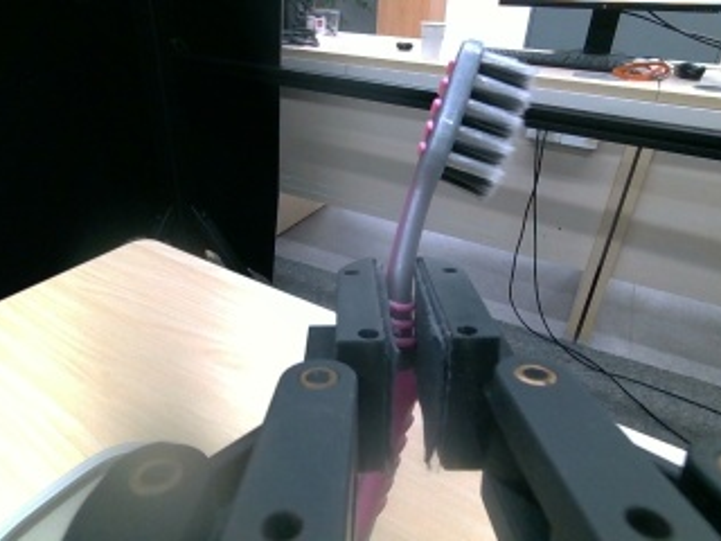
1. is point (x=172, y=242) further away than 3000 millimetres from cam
no
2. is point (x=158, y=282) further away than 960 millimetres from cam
no
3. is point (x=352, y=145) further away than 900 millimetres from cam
yes
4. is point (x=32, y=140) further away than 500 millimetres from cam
yes
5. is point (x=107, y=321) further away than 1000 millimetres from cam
no
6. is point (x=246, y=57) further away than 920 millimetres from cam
yes
